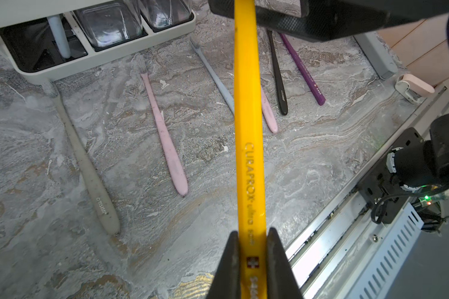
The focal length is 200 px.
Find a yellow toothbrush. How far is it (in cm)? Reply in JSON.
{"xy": [247, 73], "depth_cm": 8.5}
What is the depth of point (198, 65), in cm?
31.6
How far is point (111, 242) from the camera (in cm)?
20.9
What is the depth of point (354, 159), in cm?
34.4
